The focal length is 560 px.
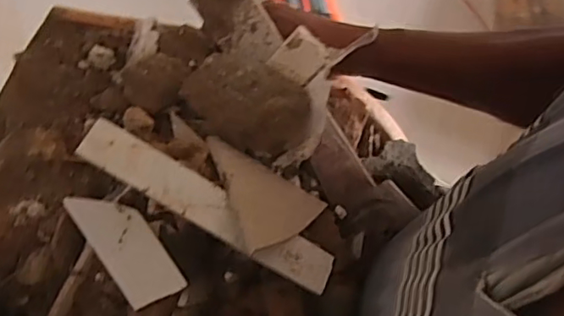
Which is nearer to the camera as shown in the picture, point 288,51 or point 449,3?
point 288,51

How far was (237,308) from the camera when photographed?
0.450 metres

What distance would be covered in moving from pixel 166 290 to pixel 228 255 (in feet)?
0.191

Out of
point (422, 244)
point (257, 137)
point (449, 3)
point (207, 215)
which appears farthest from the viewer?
point (449, 3)

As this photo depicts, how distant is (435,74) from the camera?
48.9cm

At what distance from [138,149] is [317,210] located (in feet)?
0.537

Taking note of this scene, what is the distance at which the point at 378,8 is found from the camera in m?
1.569

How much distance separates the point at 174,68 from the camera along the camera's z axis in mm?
479

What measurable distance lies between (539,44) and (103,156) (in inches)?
13.86

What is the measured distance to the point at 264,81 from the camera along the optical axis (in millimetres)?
469

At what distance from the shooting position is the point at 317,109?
46.4 centimetres

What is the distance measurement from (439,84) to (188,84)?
0.217 m

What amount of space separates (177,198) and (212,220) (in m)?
0.032

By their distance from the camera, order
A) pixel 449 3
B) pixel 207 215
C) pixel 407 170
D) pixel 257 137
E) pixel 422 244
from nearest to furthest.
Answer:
pixel 422 244 < pixel 207 215 < pixel 257 137 < pixel 407 170 < pixel 449 3

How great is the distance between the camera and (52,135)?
469mm

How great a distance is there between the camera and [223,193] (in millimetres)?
438

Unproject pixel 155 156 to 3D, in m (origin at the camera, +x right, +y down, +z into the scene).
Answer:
(-0.096, -0.001, 0.423)

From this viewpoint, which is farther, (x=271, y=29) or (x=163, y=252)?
(x=271, y=29)

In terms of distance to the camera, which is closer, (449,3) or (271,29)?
(271,29)

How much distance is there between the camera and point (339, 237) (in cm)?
49.4

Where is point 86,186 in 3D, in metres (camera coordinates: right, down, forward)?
(-0.165, 0.024, 0.475)

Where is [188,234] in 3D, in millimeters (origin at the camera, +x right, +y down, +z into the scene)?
(-76, 62, 456)

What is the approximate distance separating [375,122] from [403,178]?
6.4cm
